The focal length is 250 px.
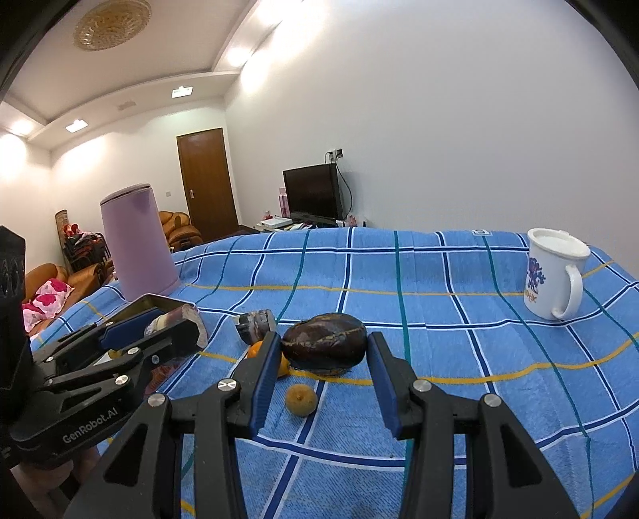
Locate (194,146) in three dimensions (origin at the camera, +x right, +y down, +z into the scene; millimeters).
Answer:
(-2301, -2316, 3522)

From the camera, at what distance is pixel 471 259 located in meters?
0.326

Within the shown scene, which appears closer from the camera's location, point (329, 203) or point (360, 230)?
point (360, 230)

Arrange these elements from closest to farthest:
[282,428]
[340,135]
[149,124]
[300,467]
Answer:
[300,467] → [282,428] → [340,135] → [149,124]

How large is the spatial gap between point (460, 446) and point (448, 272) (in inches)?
10.30

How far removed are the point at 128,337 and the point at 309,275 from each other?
288 mm

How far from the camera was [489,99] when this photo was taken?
0.752 m

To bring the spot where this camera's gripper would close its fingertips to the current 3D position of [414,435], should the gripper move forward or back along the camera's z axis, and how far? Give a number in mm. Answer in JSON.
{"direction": "back", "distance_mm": 67}

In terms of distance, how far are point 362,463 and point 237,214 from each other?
4.734 m

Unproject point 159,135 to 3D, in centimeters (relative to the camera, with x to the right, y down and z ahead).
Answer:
(-286.1, -246.2, 307.0)

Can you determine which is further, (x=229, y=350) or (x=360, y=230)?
(x=360, y=230)

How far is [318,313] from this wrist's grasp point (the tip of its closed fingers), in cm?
18.2

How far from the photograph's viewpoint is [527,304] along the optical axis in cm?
24.5

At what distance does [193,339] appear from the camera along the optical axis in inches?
5.47

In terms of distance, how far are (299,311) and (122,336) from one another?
22.1cm

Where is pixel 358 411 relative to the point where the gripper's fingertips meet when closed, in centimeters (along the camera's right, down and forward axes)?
(2.7, 7.2, 4.4)

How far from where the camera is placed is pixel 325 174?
177.3cm

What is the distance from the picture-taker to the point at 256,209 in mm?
3535

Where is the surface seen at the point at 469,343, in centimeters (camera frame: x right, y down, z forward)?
(15.2, 7.0, 21.5)

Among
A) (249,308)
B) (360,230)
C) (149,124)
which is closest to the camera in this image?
(249,308)

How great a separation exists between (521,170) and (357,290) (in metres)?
1.113

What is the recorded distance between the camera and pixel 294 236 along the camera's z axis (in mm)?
444

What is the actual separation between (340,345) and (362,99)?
180.5 centimetres

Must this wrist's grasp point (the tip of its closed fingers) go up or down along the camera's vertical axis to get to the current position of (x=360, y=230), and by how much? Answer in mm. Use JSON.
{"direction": "up", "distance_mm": 112}

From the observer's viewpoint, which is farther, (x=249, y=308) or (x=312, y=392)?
(x=249, y=308)

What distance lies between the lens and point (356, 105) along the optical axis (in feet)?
4.706

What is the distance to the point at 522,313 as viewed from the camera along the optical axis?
234 millimetres
